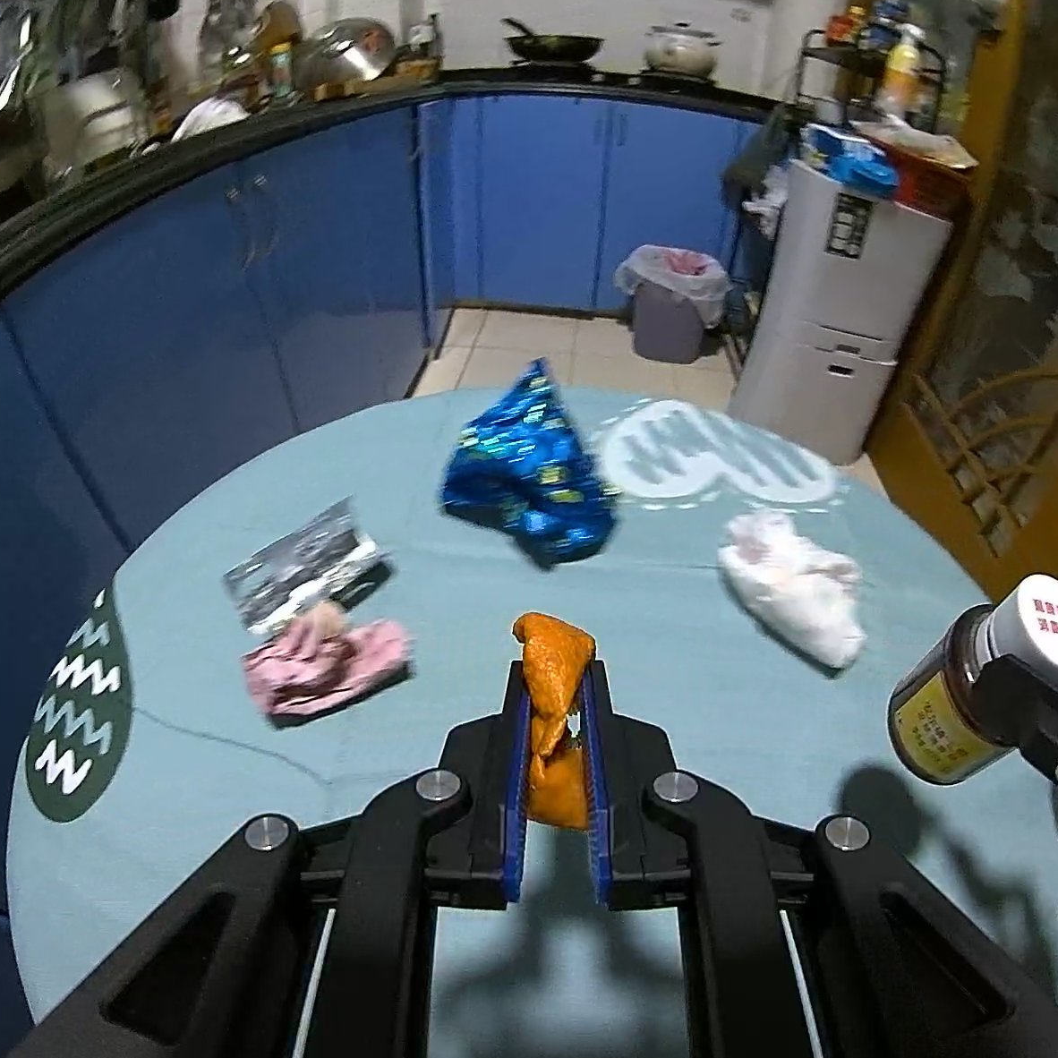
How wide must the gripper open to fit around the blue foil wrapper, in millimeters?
75 millimeters

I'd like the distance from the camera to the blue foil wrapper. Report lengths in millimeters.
256 millimeters

